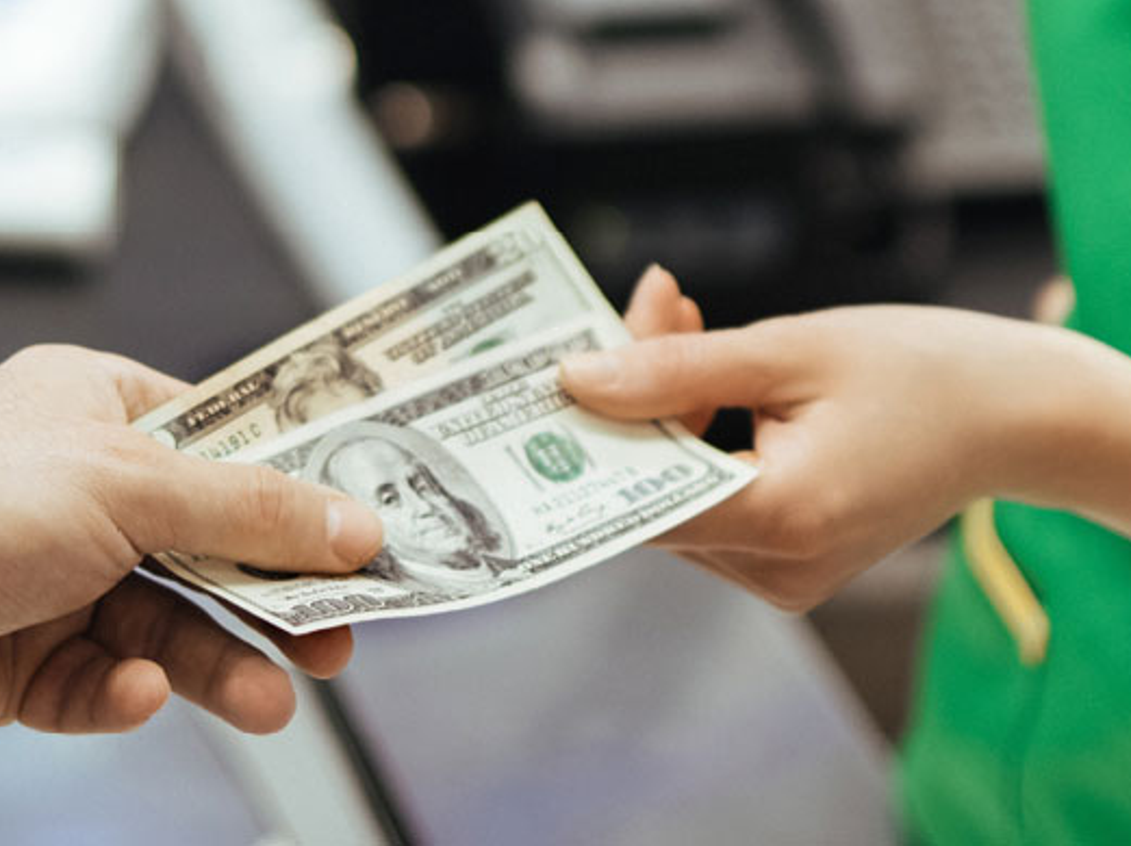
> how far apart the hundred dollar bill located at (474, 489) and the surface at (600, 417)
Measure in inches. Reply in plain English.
The actual distance between the hundred dollar bill located at (474, 489) and the surface at (600, 417) is close to 0.7 in.
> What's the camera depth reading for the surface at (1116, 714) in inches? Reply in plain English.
Measured from the camera, the surface at (1116, 714) is 14.9 in away.
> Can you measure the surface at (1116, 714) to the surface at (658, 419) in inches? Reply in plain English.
A straight line from the surface at (1116, 714) to the surface at (658, 419) would be 3.5 in long.
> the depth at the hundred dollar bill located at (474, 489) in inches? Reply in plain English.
Seen from the camera, the hundred dollar bill located at (474, 489) lies at a depth of 13.6 in.
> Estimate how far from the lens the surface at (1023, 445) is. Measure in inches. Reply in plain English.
From the viewpoint of this photo, the surface at (1023, 445) is 12.4 in away.
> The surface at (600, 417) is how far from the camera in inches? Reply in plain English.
The estimated depth of the surface at (600, 417) from the camera is 13.6 in.
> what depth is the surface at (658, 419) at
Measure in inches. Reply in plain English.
Measured from the camera, the surface at (658, 419) is 13.4 in away.
